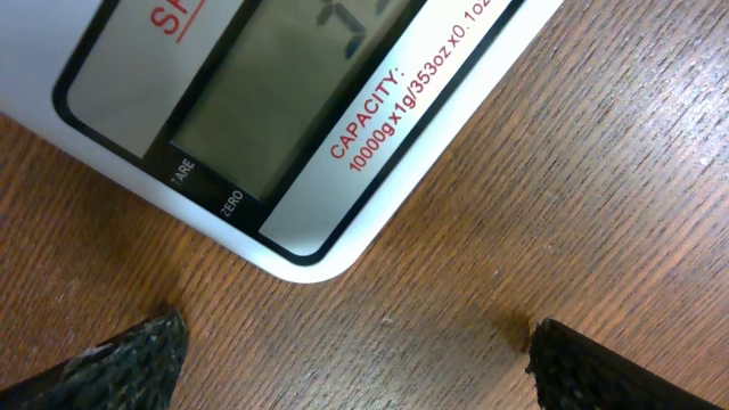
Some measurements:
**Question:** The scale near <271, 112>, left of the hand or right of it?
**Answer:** Left, no doubt.

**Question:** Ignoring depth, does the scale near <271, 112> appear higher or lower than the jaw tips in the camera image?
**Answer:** The scale near <271, 112> is higher in the camera image.

